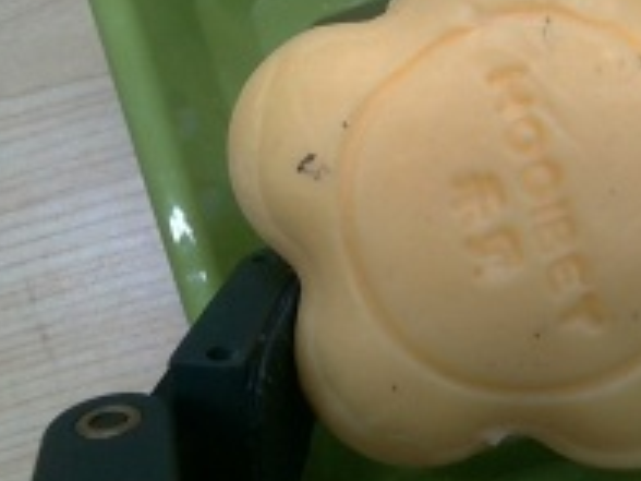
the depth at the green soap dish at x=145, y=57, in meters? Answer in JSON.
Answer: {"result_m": 0.115}
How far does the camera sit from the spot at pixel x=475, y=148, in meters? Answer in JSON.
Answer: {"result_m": 0.065}
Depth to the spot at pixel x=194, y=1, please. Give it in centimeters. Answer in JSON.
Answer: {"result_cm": 13.3}
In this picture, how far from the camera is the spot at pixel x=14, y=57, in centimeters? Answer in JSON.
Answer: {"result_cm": 15.7}
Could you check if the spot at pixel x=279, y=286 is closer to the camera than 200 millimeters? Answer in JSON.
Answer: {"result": true}
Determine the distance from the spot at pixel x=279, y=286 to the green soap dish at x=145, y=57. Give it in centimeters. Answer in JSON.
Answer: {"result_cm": 5.0}
